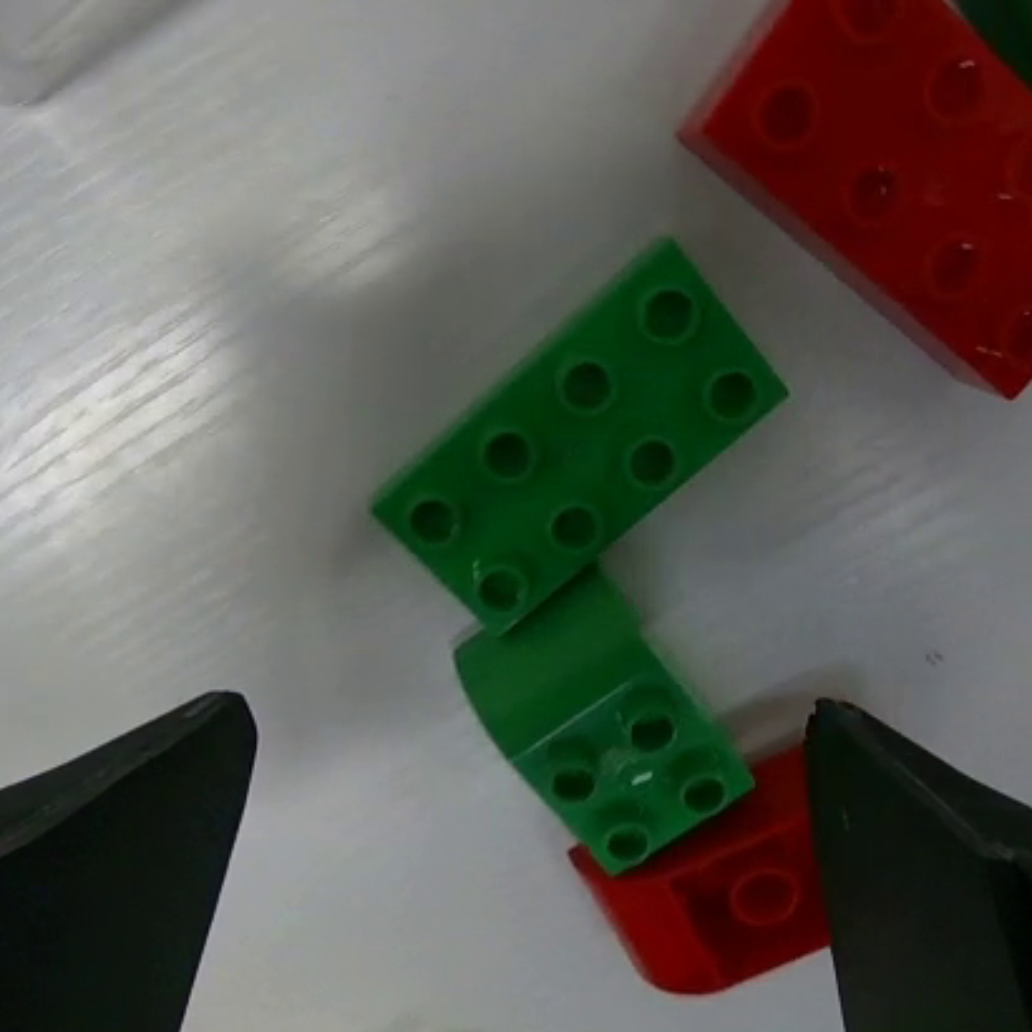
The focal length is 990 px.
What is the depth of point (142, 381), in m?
0.16
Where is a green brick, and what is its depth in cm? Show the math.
Location: (648, 383)
Opposite edges: (436, 572), (727, 313)
Apparent size = √((727 − 436)² + (572 − 313)²) = 390 px
True size ≈ 6.1 cm
Depth = focal length × true size ÷ apparent size = 990 × 6.1 ÷ 390 = 15.5 cm
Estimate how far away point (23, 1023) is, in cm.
9.0
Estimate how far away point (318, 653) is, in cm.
17.8
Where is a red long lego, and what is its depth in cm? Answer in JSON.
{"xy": [862, 119], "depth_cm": 13.2}
